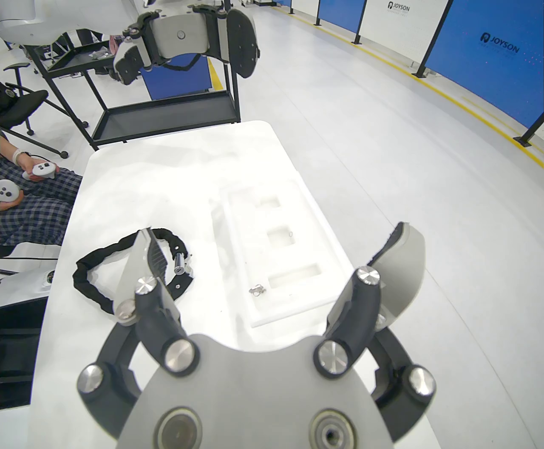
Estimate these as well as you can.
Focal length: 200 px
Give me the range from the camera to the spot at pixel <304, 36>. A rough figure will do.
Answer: 11 ft
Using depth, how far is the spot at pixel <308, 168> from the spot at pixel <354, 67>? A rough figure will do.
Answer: 7 ft
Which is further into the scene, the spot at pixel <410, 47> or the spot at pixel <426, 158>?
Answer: The spot at pixel <410, 47>
